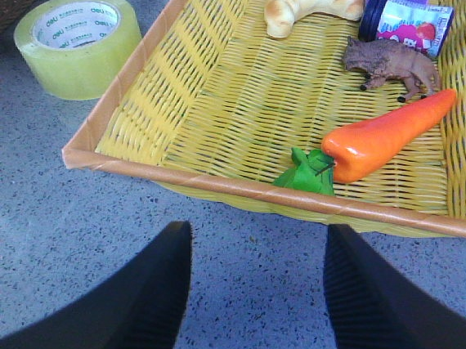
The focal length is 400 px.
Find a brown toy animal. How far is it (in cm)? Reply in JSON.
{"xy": [386, 59], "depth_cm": 36.2}
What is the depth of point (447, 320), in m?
0.07
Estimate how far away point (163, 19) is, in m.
0.33
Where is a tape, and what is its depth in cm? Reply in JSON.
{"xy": [77, 63], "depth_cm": 35.5}
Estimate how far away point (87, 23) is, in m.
0.42
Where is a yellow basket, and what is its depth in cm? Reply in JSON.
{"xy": [204, 114], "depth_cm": 35.5}
